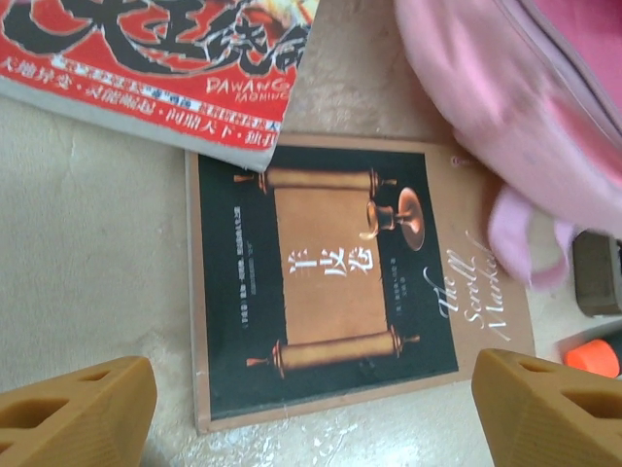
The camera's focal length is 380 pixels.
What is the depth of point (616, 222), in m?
0.20
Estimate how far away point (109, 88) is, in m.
0.18
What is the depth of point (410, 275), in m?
0.22
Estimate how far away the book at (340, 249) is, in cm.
20.6
